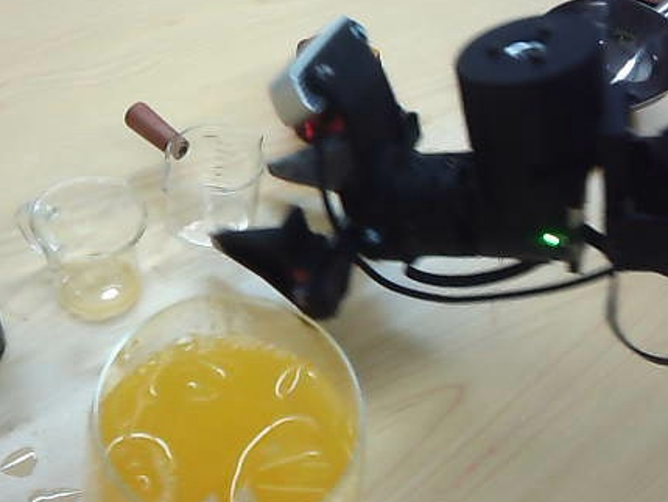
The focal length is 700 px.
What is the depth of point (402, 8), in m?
0.66
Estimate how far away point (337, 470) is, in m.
0.19
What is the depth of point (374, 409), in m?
0.40
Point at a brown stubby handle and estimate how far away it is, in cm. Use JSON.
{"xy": [142, 119], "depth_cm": 45.8}
